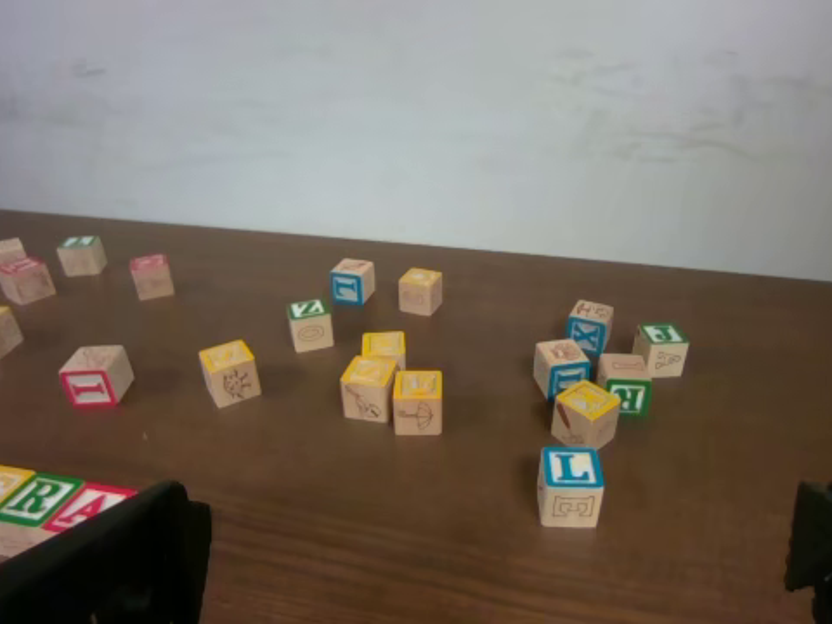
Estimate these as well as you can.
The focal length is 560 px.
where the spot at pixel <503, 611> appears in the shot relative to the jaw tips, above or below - below
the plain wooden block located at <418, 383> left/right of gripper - left
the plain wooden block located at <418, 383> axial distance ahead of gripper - 0.24 meters
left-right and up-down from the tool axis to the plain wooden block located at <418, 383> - 0.03 meters left, 0.12 meters down
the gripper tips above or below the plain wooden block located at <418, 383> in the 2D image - below
